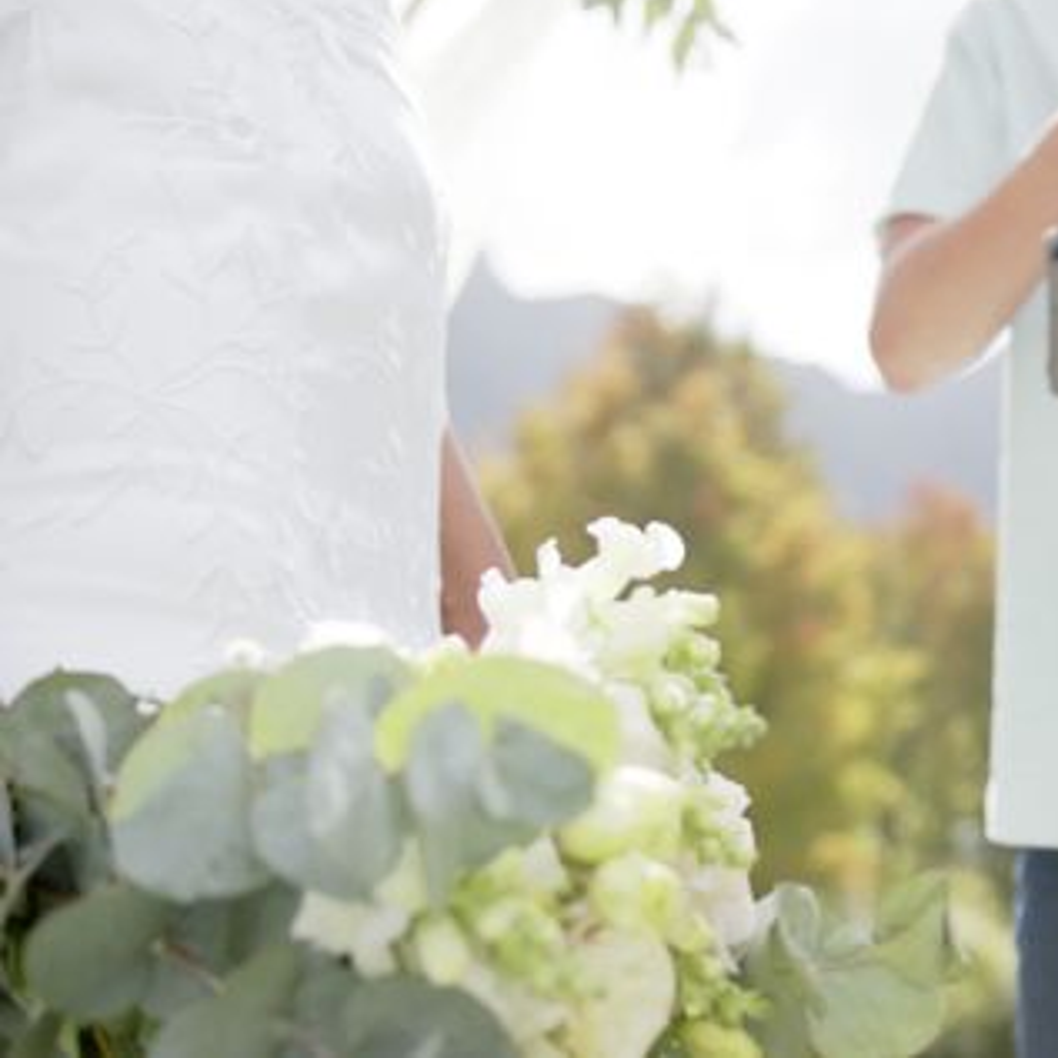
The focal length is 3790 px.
the eucalyptus leaf seen at (328, 806) how wide
[mm] Format: JSON Answer: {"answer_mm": 64}
How far away does the eucalyptus leaf seen at (328, 806) sit from the point where this was shot, in mm? Format: JSON Answer: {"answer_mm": 1195}
